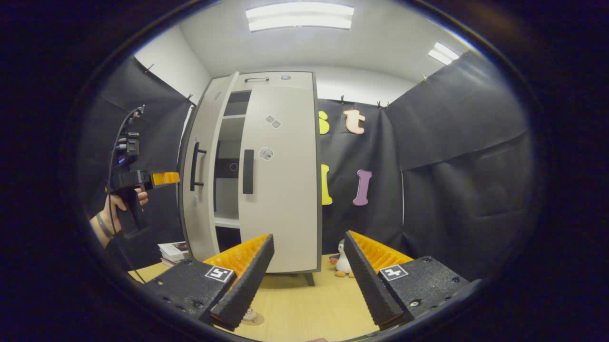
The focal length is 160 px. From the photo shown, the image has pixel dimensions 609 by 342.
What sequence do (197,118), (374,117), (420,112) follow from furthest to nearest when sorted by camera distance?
(374,117), (420,112), (197,118)

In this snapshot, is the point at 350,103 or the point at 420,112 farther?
the point at 350,103

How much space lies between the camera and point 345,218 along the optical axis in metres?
1.052

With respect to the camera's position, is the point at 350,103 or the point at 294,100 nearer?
the point at 294,100

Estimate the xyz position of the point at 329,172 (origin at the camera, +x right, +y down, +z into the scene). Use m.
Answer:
(0.165, -0.015, 1.052)

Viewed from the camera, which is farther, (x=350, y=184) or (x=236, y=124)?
(x=350, y=184)

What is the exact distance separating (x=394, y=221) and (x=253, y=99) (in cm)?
131.5

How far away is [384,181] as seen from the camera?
107.9 centimetres

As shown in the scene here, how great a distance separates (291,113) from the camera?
0.520m

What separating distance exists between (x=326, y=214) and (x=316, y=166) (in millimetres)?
646

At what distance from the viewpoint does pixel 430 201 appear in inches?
30.80

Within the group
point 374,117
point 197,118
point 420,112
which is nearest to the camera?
point 197,118

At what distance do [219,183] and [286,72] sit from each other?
2.438ft

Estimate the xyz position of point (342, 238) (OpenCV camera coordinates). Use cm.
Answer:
(27.8, 54.6, 103.2)

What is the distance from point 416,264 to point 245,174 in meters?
0.469

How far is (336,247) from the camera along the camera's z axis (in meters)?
1.019

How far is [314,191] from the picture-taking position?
19.37 inches

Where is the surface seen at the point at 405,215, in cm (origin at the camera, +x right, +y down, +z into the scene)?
(81.2, 38.0, 100.5)

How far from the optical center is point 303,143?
50.7cm

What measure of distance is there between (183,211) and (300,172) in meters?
0.486

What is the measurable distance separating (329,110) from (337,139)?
322 mm

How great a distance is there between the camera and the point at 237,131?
65.9 cm

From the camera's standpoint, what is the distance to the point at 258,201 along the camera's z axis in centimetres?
45.5
